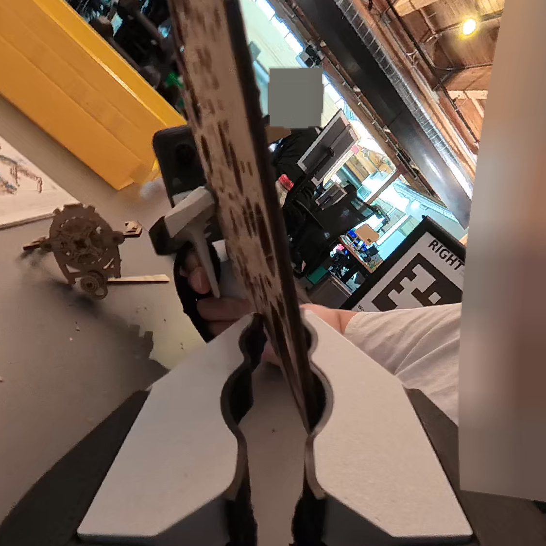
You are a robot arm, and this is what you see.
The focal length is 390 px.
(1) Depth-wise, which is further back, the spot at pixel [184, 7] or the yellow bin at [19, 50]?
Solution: The yellow bin at [19, 50].
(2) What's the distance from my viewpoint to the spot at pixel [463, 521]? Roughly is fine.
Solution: Approx. 6 cm.
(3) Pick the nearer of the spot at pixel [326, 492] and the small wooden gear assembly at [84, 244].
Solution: The spot at pixel [326, 492].
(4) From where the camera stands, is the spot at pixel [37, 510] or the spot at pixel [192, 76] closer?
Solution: The spot at pixel [37, 510].
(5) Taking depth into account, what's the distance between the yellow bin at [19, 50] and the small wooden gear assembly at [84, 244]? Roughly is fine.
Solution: Approx. 31 cm.
